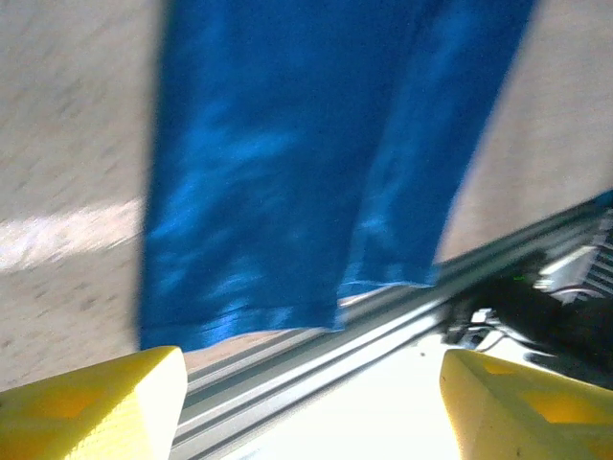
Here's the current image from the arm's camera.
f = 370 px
Q1. Estimate how far from the lens the spot at x=372, y=316 is. Roughly is fine. Answer in a sentence.
A1. The camera is 315 millimetres from the spot at x=372, y=316.

Q2. Please determine whether the spot at x=521, y=347 is closer to the camera than the spot at x=479, y=59.
A2. Nope

Q3. Which one's nearer, the spot at x=431, y=303 or the spot at x=170, y=364? Answer in a sentence.
A3. The spot at x=170, y=364 is closer.

